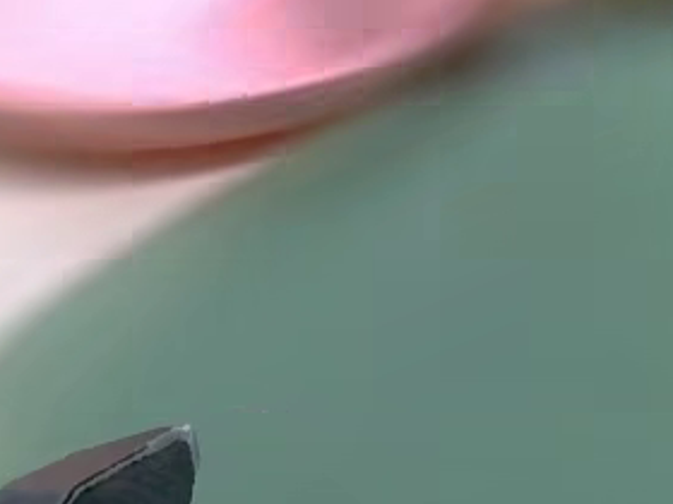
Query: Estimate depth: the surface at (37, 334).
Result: about 20.4 cm
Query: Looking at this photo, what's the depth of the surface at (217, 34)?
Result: about 29.7 cm
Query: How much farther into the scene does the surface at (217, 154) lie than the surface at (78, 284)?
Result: about 3.7 cm
